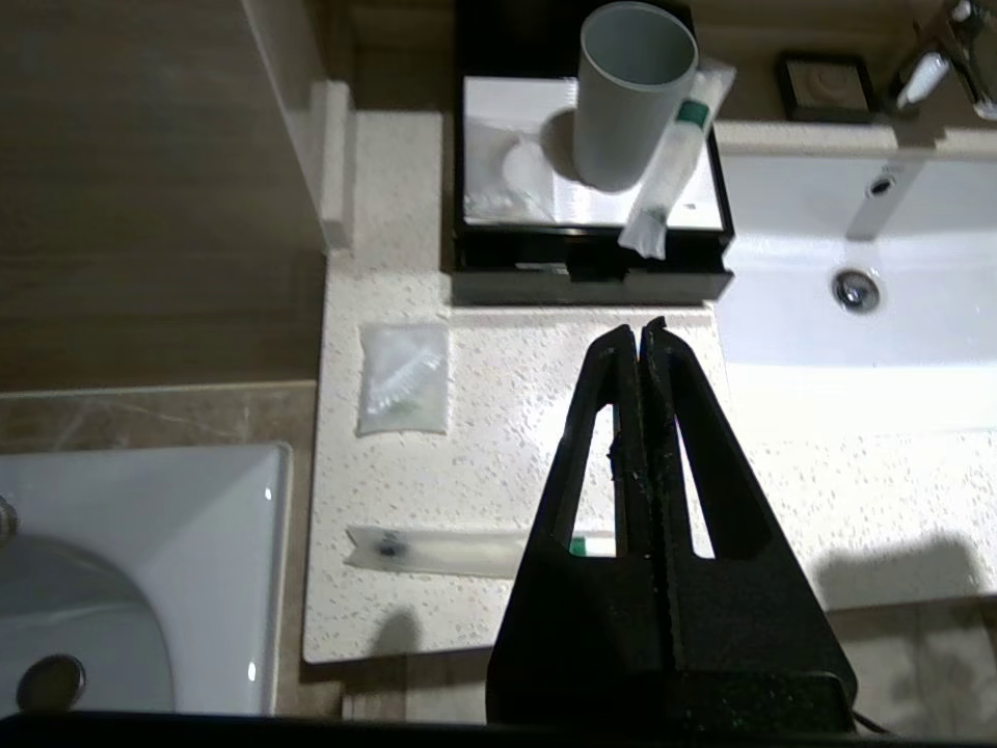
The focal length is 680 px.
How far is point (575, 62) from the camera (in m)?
0.564
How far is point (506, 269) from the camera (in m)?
0.492
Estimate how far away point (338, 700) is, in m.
0.636
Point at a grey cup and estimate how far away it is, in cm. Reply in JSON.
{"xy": [638, 45], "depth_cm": 45.6}
